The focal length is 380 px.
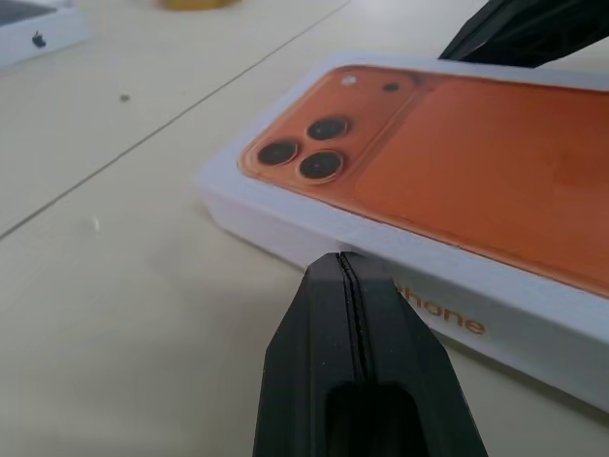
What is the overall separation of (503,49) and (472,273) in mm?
109

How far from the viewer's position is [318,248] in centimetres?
11.0

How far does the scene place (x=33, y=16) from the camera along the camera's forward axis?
35.0 centimetres

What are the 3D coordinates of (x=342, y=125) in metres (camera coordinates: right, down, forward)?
(0.014, -0.036, 0.136)

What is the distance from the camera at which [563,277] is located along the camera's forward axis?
0.268 ft

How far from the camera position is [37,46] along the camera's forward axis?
0.347 m

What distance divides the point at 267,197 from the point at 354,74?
0.076 m

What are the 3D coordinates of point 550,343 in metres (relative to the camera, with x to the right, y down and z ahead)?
(0.053, 0.025, 0.082)

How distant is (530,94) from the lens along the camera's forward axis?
0.130m

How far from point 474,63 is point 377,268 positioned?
4.41 inches

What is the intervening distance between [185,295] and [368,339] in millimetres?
85

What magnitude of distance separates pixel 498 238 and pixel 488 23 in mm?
105

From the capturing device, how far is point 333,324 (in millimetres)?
65

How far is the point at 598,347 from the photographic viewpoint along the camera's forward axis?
0.245ft

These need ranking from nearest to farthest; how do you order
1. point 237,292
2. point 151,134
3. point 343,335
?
point 343,335 < point 237,292 < point 151,134

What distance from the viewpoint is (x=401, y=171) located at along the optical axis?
113 mm

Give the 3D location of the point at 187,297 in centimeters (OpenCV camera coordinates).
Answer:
(-4.0, 2.3, 13.0)

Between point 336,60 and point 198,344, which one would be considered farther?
point 336,60

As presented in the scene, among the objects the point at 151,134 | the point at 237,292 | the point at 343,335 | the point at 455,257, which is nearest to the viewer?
the point at 343,335

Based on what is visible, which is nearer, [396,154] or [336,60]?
[396,154]

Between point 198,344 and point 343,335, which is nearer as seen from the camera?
point 343,335

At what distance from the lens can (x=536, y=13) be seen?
0.135 m

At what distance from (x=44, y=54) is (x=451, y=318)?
1.405ft
